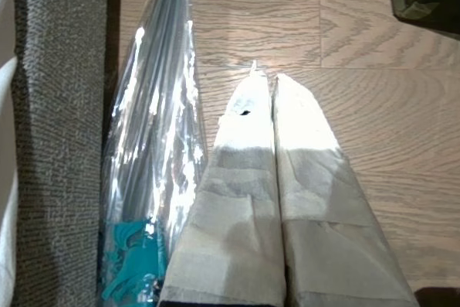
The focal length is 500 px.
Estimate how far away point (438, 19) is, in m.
0.62
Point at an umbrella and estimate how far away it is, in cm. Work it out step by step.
Pixel: (154, 148)
Edges: (111, 125), (203, 136)
Size in pixels = √((203 - 111)² + (136 - 125)²) = 93 px
Real size ≈ 10.8 cm
Depth = focal length · real size / size in pixels = 500 · 10.8 / 93 = 58.1 cm
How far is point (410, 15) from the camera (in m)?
0.63
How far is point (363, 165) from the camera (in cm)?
62.8
